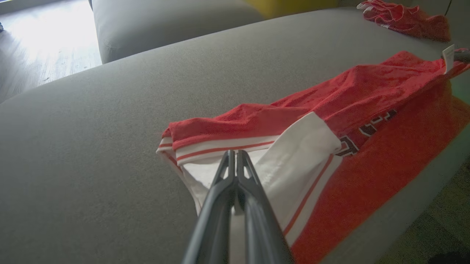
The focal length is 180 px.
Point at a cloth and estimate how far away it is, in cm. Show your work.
Location: (387, 101)
Edge pixels: (307, 89), (351, 231)
Apparent size = √((351 − 307)² + (231 − 89)²) = 149 px
Actual size ≈ 17.4 cm
Depth = focal length × actual size ÷ apparent size = 180 × 17.4 ÷ 149 = 21.0 cm
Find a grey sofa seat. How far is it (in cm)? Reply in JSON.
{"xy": [141, 25], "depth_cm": 52.8}
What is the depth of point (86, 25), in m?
1.61
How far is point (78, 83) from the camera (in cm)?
31.0
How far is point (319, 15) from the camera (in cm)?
48.8
